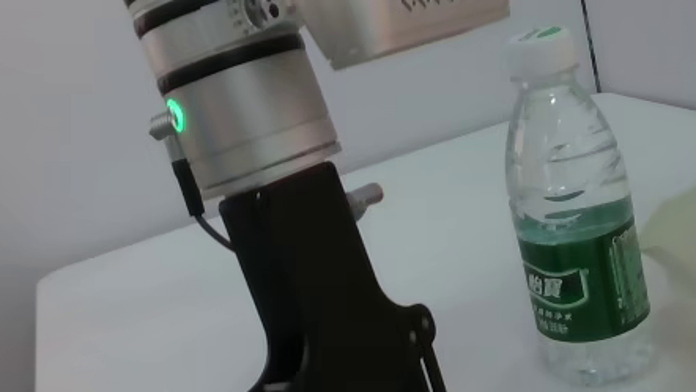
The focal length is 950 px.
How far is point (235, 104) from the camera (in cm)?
33.8
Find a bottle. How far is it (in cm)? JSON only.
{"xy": [567, 184], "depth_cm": 44.5}
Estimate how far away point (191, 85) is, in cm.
33.9
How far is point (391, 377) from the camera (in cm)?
36.3
